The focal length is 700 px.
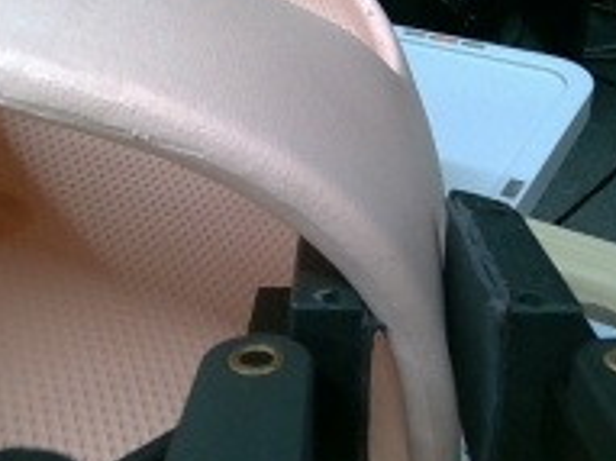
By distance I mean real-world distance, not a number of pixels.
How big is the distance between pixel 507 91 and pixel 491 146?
0.123 ft

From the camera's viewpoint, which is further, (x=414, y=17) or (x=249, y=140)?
(x=414, y=17)

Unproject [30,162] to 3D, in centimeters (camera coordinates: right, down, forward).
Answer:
(-6.8, -1.7, 17.5)

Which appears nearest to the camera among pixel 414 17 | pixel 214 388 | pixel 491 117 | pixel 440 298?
pixel 214 388

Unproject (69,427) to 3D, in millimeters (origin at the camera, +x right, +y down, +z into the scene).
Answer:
(-53, 44, 161)

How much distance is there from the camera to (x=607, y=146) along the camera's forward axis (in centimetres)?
161.9

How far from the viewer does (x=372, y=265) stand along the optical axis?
0.08 meters

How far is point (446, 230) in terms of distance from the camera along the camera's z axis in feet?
0.33

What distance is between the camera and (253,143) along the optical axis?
74 mm

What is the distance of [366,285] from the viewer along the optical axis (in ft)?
0.26

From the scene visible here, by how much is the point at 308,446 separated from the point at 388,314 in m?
0.02

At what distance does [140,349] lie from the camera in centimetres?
17.7

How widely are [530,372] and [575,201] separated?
151.5 cm

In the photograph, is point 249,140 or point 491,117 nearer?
point 249,140

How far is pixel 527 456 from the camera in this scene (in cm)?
7.6

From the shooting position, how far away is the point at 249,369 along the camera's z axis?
0.07 m

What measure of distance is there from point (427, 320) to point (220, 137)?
32mm

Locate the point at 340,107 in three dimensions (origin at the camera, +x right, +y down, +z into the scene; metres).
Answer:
(0.004, -0.016, 0.089)

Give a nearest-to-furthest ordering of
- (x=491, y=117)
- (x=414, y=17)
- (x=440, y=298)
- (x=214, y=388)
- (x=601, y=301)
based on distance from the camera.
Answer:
(x=214, y=388), (x=440, y=298), (x=491, y=117), (x=601, y=301), (x=414, y=17)

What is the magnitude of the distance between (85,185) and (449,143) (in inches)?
4.68

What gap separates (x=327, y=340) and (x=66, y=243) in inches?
4.81

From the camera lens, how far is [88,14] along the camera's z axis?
0.257 ft

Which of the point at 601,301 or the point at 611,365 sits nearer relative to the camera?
the point at 611,365
